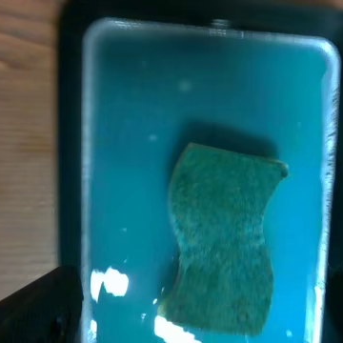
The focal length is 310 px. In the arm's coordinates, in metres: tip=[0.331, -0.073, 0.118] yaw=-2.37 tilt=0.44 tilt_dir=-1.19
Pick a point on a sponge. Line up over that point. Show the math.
Sponge: pixel (226, 233)
Spot straight below the gripper: (176, 217)
Offset right in the image ≈ 0.031 m
Offset up in the image ≈ -0.009 m
Image right, in the arm's axes = (cos(yaw), sin(yaw)) = (cos(-2.37), sin(-2.37)) = (-0.717, -0.697)
Image up, in the arm's axes = (-sin(yaw), cos(yaw)) = (0.697, -0.717)
Move = offset right × image right + offset up × image up = 0.031 × (-0.717, -0.697) + (-0.009) × (0.697, -0.717) = (-0.028, -0.015) m
Target = tip + move = (0.331, -0.073) + (-0.028, -0.015) = (0.303, -0.088) m
Distance to move = √((-0.028)² + (-0.015)²) = 0.032 m
Lined up before moving (within 0.02 m)? 0.032 ≥ 0.02, so no
